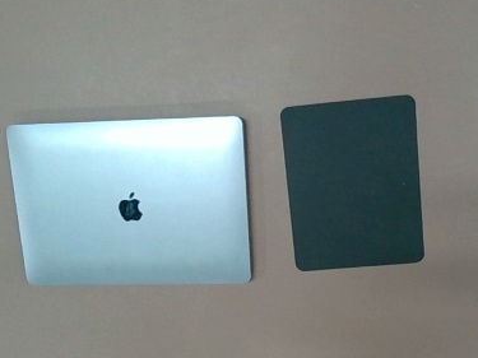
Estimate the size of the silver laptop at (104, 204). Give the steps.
True span ≈ 30.6 cm
Edges: (17, 208), (246, 199)
Span in pixels = √((246 - 17)² + (208 - 199)²) = 229 px
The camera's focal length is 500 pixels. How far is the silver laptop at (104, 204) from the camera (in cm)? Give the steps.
Distance from the camera = focal length · true span / span in pixels = 500 · 30.6 / 229 = 66.8 cm
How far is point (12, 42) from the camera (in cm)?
61.3
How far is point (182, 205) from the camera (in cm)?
62.7
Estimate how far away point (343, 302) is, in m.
0.648
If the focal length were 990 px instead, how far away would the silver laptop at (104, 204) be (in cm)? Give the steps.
Distance from the camera = focal length · true span / span in pixels = 990 · 30.6 / 229 = 132.3 cm
